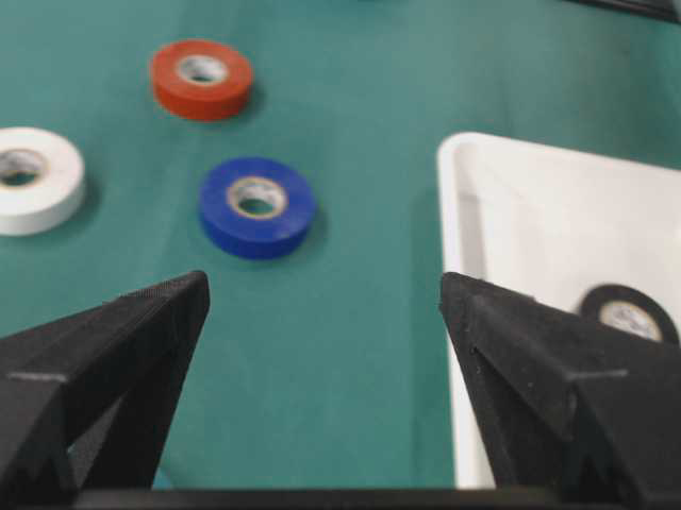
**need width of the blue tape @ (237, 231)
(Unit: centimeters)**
7.2 cm.

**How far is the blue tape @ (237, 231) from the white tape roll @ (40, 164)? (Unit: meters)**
0.131 m.

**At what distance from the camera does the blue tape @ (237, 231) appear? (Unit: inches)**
16.6 in.

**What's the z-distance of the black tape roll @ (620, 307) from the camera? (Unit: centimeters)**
43.8 cm.

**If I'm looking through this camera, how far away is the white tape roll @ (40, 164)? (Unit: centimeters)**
43.0 cm.

